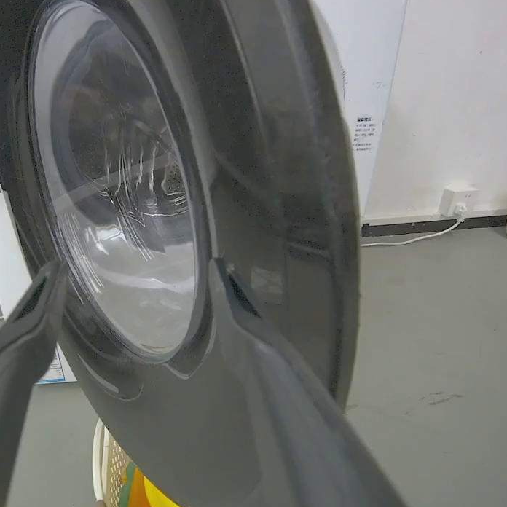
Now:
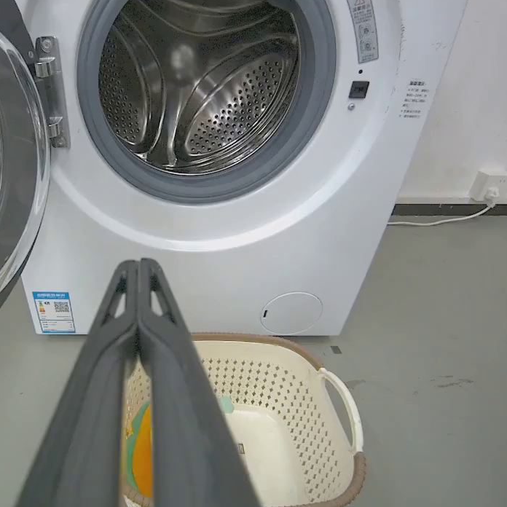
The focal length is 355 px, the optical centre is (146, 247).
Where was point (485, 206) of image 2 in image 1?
[455, 221]
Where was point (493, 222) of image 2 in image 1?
[465, 235]
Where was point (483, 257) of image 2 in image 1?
[459, 270]
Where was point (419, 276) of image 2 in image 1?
[400, 294]
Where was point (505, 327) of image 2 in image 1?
[489, 338]
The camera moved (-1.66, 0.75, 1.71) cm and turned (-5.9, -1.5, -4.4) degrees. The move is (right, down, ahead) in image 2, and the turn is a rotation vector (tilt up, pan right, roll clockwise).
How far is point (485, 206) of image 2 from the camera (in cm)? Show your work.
Match in image 1: (455, 221)
Lens distortion: too large to triangulate
Depth by eye ≈ 108.1 cm
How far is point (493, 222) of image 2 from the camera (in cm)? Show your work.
Match in image 1: (465, 235)
Lens distortion: too large to triangulate
Depth by eye ≈ 108.3 cm
